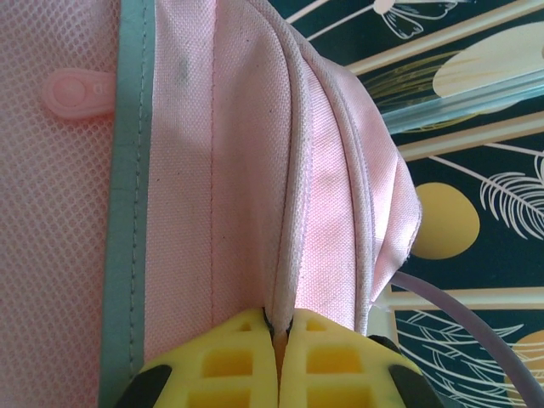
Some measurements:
[request] Estimate the camera's range to the spot at (x=76, y=224).
[1] 86 mm [2] 180 mm [3] 41 mm
[reply] 1
[request] Work out whether the spot at (x=156, y=245) or the spot at (x=240, y=354) is the more distant one.
[1] the spot at (x=156, y=245) [2] the spot at (x=240, y=354)
[reply] 1
[request] Compute the depth of the spot at (x=435, y=164) in camera coordinates.
[1] 1571 mm [2] 391 mm [3] 784 mm
[reply] 3
[request] What is the Euclidean distance between the spot at (x=458, y=36) and the spot at (x=269, y=159)?
[1] 1021 mm [2] 623 mm
[reply] 2
[request] What's the camera's distance to the spot at (x=269, y=159)?
[1] 22 mm [2] 44 mm [3] 92 mm
[reply] 3
